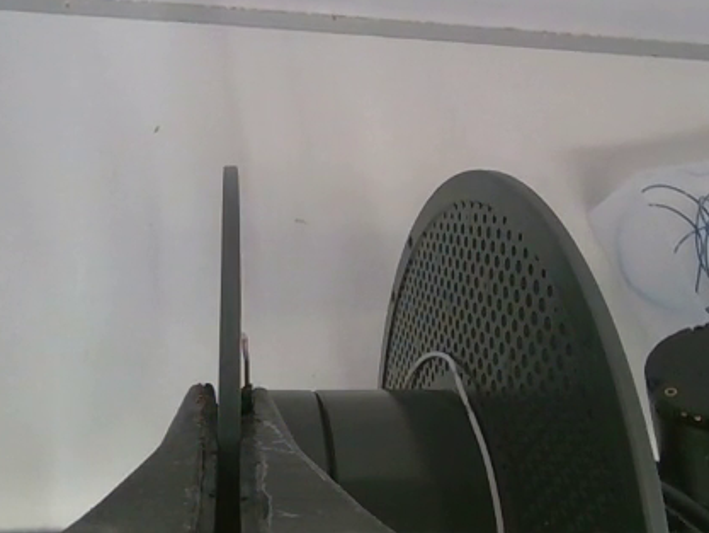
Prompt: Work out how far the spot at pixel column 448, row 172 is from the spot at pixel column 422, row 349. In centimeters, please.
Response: 39.8 cm

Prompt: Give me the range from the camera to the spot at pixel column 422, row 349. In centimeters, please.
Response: 21.1 cm

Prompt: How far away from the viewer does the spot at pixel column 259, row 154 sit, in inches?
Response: 21.5 in

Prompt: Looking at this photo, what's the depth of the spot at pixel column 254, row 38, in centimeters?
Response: 59.4 cm

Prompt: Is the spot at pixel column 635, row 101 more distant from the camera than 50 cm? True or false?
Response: True

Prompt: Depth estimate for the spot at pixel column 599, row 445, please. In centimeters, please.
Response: 13.4 cm

